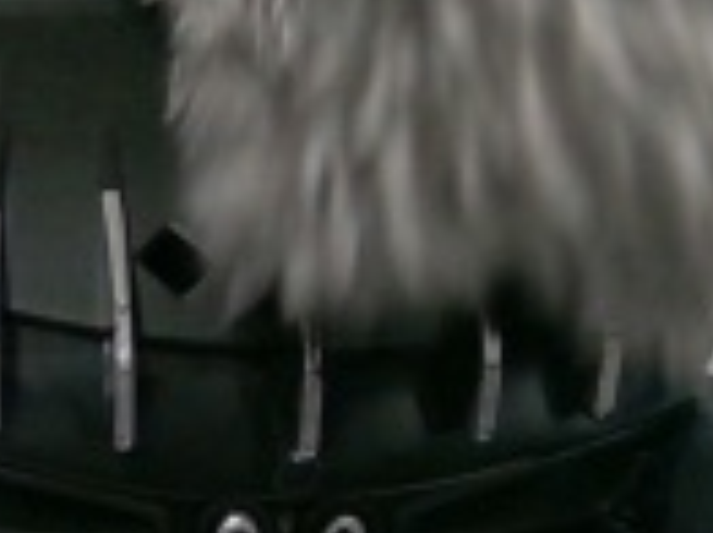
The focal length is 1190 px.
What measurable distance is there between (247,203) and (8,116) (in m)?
0.021

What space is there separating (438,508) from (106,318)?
2.5cm

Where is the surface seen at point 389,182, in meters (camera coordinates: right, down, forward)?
(0.002, -0.005, 0.068)

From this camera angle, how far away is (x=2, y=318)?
0.245 feet

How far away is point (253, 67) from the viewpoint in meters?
0.073

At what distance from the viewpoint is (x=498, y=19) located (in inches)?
2.98

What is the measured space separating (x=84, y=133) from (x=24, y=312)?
0.56 inches

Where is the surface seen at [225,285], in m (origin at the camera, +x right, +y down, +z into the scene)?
(-0.009, 0.001, 0.077)

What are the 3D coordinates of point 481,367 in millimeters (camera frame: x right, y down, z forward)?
(8, 7, 81)

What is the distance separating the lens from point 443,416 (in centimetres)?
8.0

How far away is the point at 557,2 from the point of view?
0.076 meters

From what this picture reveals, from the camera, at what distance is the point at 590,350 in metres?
0.083

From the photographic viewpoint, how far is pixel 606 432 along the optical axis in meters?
0.083

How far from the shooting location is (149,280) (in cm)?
7.7

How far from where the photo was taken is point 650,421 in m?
0.085
